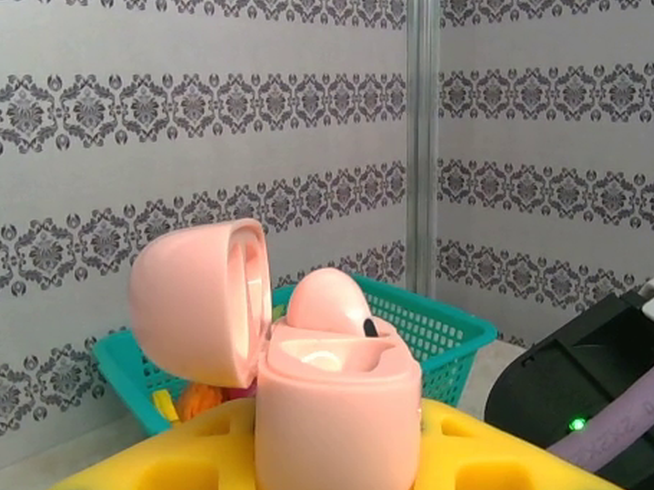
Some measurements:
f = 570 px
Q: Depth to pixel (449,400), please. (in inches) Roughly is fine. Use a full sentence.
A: Pixel (449,400) has a depth from the camera of 23 in.
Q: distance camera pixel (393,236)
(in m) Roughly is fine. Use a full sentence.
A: In this image, the depth of pixel (393,236) is roughly 0.93 m.
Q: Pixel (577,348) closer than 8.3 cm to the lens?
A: No.
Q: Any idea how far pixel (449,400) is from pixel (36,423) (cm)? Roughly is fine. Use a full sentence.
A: The distance of pixel (449,400) from pixel (36,423) is about 42 cm.
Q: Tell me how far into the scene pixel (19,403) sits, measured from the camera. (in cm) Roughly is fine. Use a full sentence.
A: Looking through the camera, pixel (19,403) is about 56 cm away.
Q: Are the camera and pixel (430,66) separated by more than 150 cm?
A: No.
